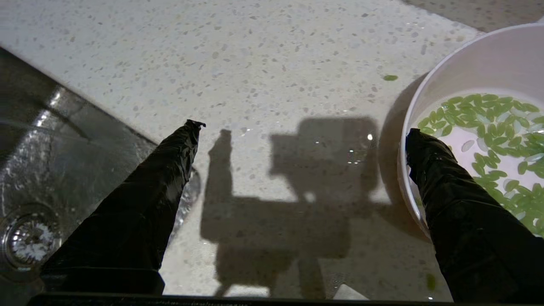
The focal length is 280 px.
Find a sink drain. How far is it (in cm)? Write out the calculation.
Location: (29, 226)
Endpoints: (30, 203), (30, 280)
Size in the image = 280 - 203 = 77 px
Real size: about 11.6 cm
Distance from the camera = focal length * real size / size in the image = 280 * 11.6 / 77 = 42.2 cm
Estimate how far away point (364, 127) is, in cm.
16.7
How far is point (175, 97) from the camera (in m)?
0.183
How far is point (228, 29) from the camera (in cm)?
18.8
